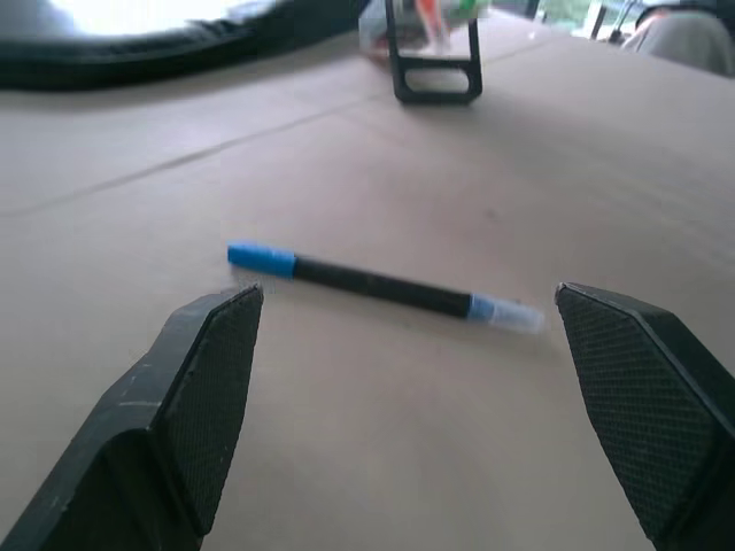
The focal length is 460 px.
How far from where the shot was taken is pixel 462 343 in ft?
0.59

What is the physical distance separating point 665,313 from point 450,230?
0.16m

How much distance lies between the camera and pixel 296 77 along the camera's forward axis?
0.37 metres

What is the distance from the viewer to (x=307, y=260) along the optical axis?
19.4 centimetres

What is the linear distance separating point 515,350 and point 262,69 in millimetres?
317

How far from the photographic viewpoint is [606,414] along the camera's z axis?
82 millimetres

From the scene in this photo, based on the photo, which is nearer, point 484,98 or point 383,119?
point 383,119

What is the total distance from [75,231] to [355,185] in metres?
0.14

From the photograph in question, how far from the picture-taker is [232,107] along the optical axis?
313 millimetres

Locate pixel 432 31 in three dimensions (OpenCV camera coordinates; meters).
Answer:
(0.048, -0.185, 0.337)

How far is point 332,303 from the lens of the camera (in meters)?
0.19

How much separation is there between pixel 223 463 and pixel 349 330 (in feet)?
0.35

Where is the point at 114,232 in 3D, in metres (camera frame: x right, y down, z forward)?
(-0.115, -0.021, 0.204)

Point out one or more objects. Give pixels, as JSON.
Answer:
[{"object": "pen holder", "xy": [430, 47]}]

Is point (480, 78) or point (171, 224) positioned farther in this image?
point (480, 78)

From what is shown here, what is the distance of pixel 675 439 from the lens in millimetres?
64

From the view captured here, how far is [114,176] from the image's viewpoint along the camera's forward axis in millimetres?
235

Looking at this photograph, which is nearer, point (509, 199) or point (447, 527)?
point (447, 527)
